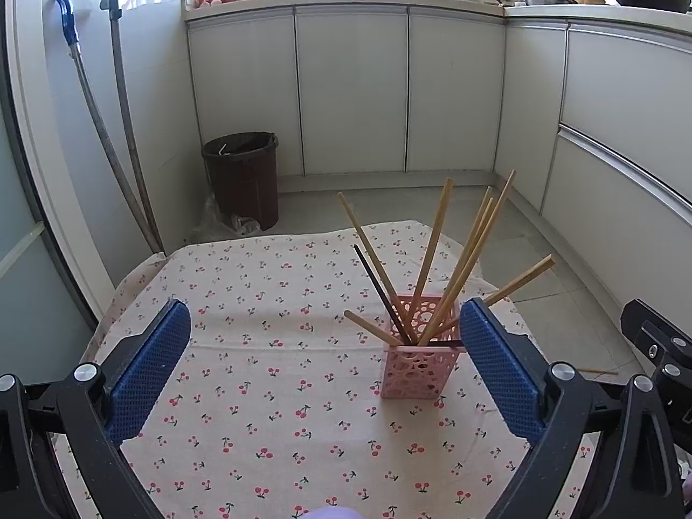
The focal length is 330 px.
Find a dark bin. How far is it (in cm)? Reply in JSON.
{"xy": [241, 161], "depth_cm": 95.7}
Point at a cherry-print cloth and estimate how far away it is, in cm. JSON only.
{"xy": [271, 424], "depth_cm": 29.6}
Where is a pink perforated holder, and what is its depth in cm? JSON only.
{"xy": [414, 373], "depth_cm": 28.8}
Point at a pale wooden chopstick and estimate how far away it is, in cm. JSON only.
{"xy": [391, 341], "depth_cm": 27.5}
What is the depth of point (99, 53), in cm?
54.4
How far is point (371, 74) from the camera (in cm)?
110.5
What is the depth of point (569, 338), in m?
0.61
